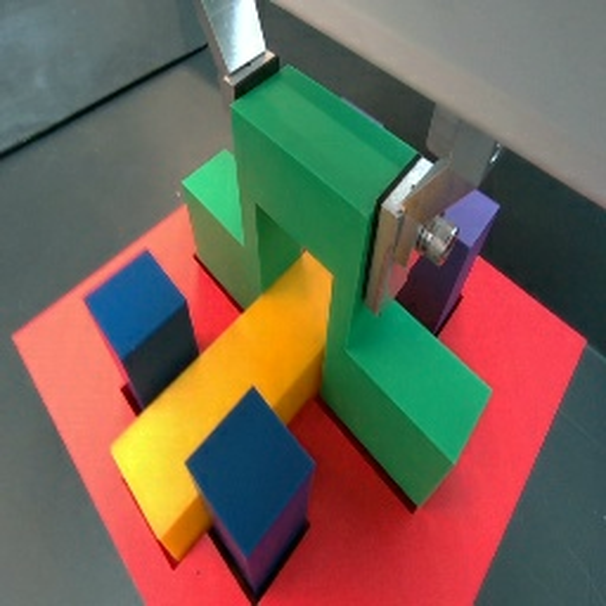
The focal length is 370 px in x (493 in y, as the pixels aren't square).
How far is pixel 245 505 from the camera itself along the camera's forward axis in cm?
11.2

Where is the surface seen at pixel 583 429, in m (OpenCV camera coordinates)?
(0.191, 0.063, 0.243)

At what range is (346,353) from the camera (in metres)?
0.147

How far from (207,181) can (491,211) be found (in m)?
0.140

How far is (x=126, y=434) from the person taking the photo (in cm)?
14.9

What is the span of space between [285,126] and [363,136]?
0.026 meters

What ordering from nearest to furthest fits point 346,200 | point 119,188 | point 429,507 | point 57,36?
point 346,200 → point 429,507 → point 119,188 → point 57,36

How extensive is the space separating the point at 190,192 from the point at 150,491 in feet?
0.348

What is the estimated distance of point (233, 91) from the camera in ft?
0.419

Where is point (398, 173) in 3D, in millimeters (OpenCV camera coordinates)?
(31, -29, 112)

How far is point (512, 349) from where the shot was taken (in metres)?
0.205

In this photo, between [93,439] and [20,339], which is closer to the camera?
[93,439]

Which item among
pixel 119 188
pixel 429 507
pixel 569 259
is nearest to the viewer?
pixel 429 507

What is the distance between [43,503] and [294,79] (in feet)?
0.729

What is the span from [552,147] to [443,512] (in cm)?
13.9

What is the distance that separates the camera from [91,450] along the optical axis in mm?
173

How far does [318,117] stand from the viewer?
125mm

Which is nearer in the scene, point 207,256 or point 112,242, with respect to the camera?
point 207,256

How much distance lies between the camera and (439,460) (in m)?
0.132

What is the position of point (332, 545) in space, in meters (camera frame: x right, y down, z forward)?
(0.016, 0.078, 0.158)

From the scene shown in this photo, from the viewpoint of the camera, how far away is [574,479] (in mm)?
228

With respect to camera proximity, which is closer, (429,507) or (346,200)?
(346,200)

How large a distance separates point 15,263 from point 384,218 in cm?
31.0
